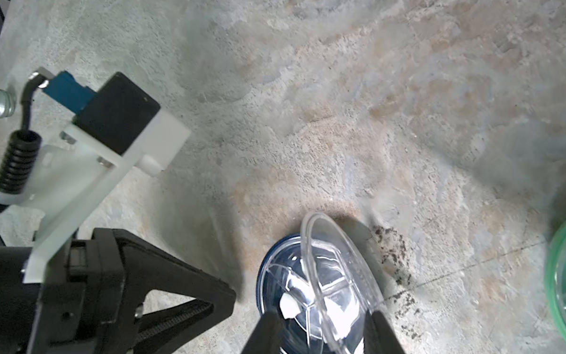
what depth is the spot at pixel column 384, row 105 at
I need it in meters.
0.171 m
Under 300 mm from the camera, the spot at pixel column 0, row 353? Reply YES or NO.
YES
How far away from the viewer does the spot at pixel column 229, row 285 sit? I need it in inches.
9.2 in
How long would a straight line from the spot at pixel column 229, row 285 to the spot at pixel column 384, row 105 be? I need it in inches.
6.1 in
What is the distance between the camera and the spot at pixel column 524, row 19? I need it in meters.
0.135 m
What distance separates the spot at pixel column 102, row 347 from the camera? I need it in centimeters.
16.0 cm
